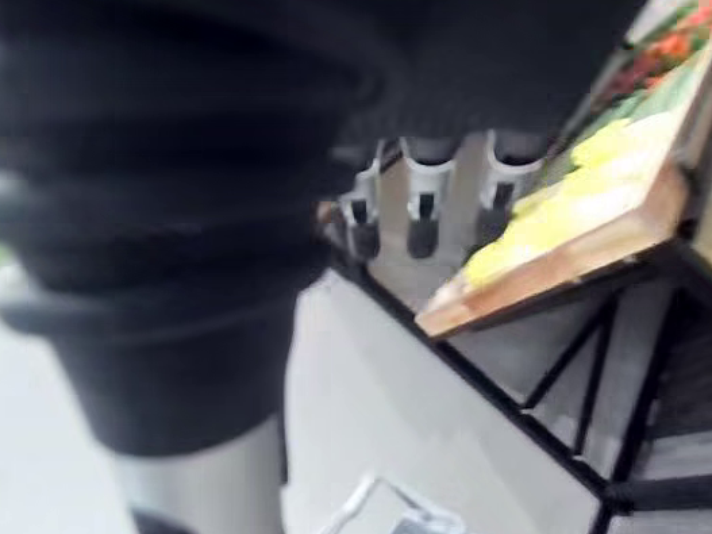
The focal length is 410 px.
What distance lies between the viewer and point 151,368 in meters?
0.064

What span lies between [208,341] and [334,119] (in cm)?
3.9

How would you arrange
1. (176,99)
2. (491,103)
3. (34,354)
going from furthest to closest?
(34,354)
(491,103)
(176,99)

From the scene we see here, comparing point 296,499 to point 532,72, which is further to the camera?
point 296,499

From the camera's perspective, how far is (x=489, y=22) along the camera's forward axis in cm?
5.9

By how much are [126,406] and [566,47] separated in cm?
8.9

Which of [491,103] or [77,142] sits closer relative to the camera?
[77,142]

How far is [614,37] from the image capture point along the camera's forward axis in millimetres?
63

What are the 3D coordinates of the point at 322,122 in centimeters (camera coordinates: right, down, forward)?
(-0.5, -2.1, 6.2)

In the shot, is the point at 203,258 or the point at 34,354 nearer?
the point at 203,258

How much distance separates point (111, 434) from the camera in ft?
0.229

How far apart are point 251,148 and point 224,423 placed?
0.047 meters

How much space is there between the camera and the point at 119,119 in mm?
50

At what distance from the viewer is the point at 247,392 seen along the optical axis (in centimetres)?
7.2

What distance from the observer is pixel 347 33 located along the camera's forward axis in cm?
5.5

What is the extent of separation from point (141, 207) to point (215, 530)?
65 millimetres

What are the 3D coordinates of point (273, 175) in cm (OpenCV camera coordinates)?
(-1.2, -1.3, 6.1)

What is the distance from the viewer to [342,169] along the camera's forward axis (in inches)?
2.66

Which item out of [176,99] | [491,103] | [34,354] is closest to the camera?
[176,99]

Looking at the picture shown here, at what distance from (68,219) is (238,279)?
22mm

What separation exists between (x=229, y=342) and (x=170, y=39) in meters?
0.041

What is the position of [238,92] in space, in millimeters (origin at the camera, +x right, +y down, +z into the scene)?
(-15, -21, 53)

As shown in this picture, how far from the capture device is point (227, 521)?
0.079 m
